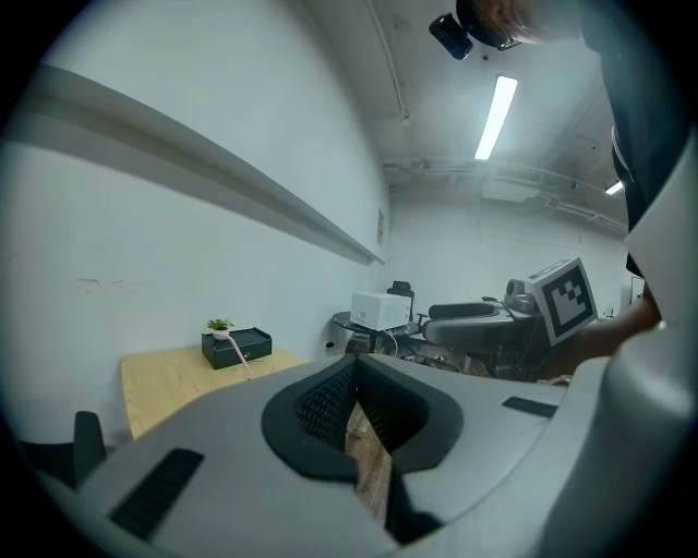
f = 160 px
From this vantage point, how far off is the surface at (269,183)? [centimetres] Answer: 64.9 cm
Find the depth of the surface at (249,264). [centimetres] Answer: 73.9 cm
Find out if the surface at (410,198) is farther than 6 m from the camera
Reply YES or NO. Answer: NO
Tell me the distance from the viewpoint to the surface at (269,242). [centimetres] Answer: 84.4 cm
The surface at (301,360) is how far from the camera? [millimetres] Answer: 628 mm
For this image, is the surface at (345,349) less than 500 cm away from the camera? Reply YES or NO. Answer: YES
